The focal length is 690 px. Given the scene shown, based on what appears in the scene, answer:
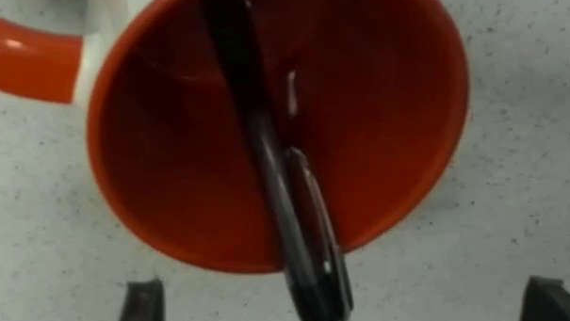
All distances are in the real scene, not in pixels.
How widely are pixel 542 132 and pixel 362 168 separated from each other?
14.6 centimetres

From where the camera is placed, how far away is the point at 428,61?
0.157m

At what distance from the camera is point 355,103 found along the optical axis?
188 mm

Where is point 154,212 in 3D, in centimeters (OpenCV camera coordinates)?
(-3.0, 1.2, 15.7)

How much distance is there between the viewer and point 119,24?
0.133 m

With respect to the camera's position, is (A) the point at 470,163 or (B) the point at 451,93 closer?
(B) the point at 451,93

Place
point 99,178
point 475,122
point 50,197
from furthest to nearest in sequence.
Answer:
point 475,122 > point 50,197 > point 99,178

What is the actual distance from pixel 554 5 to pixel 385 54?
116mm

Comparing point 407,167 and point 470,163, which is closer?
point 407,167

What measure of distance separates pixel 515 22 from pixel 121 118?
0.538ft

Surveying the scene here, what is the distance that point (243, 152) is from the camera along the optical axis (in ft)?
0.627

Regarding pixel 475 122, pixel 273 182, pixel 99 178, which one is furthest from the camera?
pixel 475 122

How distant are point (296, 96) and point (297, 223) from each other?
5.3cm

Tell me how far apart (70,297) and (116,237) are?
42 millimetres

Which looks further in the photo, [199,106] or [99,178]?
[199,106]

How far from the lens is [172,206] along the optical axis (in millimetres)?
165

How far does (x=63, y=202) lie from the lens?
0.268m

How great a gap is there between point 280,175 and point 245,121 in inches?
0.67

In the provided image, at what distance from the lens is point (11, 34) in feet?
0.452

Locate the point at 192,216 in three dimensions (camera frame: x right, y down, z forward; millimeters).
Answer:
(-23, 14, 167)

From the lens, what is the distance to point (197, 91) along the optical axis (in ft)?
0.667

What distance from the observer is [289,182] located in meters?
0.170

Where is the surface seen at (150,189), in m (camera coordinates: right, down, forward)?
(-0.032, 0.007, 0.161)
